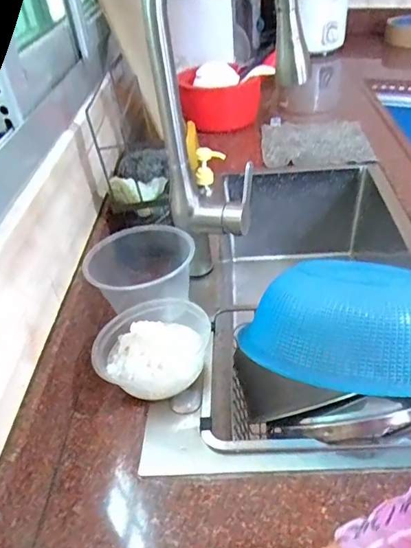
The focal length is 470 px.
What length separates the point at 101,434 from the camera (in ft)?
1.671

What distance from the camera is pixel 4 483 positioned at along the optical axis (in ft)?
1.233

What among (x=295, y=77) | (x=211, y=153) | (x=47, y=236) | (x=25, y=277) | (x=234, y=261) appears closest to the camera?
(x=25, y=277)

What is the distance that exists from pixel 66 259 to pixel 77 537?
0.320m

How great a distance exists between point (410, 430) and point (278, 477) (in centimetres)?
14.2

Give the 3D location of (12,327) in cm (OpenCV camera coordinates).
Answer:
(-18.1, 5.3, 44.8)

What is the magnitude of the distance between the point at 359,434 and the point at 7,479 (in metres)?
0.330

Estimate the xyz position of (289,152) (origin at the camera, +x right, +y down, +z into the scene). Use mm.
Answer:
(179, -249, 1026)

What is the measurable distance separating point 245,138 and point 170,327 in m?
0.668

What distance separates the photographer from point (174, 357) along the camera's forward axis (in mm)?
507

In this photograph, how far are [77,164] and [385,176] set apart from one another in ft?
1.887

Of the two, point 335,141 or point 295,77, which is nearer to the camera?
point 295,77

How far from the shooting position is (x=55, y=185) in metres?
0.577

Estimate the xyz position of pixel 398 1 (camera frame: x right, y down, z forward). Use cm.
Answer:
(67.5, -93.1, 176.1)

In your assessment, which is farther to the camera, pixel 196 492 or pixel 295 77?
pixel 295 77

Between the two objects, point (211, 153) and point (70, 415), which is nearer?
point (70, 415)

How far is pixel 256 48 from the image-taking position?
1428 millimetres

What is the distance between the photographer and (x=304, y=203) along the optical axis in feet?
3.405

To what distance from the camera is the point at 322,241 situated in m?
1.091

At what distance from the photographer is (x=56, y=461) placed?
462 mm

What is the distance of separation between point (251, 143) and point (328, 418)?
78.6 centimetres

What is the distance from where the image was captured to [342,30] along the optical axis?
152.0cm

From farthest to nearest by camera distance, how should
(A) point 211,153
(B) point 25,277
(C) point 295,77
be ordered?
(A) point 211,153, (C) point 295,77, (B) point 25,277
